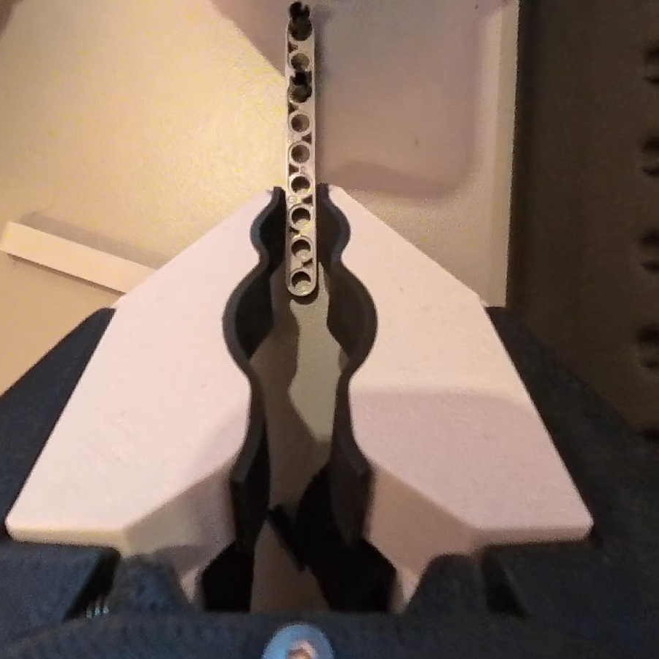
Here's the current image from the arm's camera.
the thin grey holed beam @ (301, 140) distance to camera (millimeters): 145
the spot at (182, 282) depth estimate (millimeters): 99
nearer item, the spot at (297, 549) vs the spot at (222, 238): spot at (222, 238)
